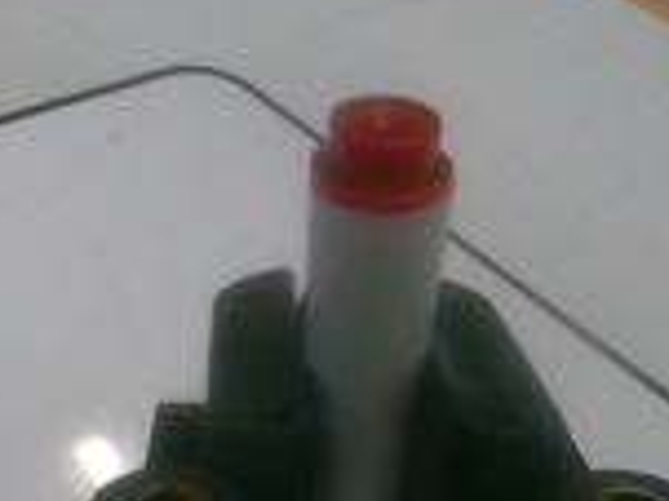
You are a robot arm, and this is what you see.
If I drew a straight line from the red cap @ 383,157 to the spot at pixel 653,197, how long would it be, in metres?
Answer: About 0.256 m, straight-line.
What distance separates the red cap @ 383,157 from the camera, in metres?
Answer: Somewhere near 0.077 m.
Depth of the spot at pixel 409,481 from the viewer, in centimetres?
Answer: Roughly 8.9 cm from the viewpoint.
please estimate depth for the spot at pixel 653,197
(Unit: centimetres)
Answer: About 31.4 cm.
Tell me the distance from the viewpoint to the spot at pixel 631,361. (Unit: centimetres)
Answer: 25.0 cm from the camera.
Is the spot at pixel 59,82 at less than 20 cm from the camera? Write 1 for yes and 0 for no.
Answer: 0
